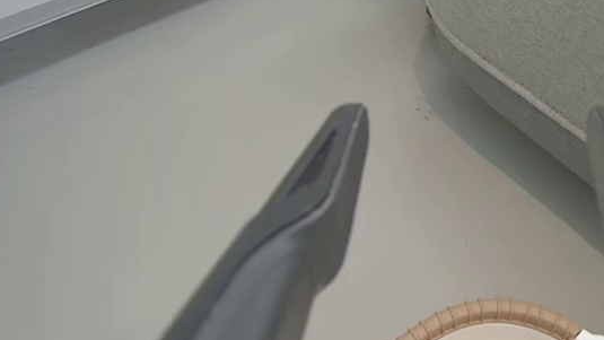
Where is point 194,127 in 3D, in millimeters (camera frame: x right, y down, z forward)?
(-98, -43, 573)

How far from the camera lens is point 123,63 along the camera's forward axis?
627mm

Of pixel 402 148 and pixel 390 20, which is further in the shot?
pixel 390 20

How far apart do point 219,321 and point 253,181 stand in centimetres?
45.8

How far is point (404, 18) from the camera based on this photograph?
0.663 metres

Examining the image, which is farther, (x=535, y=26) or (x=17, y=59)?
(x=17, y=59)

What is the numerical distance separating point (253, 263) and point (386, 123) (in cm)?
49.5

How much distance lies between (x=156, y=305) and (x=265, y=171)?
0.145m

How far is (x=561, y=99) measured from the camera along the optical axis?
383mm

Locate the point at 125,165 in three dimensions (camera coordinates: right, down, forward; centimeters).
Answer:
(-15.1, -0.6, 55.0)

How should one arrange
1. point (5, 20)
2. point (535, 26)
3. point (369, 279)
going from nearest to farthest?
point (535, 26)
point (369, 279)
point (5, 20)

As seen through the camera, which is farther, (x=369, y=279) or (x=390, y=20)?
(x=390, y=20)

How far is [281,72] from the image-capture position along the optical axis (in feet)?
2.007

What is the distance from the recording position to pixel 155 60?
628mm

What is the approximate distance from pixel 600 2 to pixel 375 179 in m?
0.271

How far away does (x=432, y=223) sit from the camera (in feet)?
1.630

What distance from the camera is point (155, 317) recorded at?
1.524ft

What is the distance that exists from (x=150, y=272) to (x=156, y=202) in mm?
66

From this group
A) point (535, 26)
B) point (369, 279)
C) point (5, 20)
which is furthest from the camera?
point (5, 20)

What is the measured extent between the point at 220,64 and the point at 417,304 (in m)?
0.332

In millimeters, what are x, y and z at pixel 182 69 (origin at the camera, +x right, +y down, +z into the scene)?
(-119, -106, 619)

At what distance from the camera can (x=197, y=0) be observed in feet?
2.244

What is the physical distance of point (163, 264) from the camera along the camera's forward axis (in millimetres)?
491
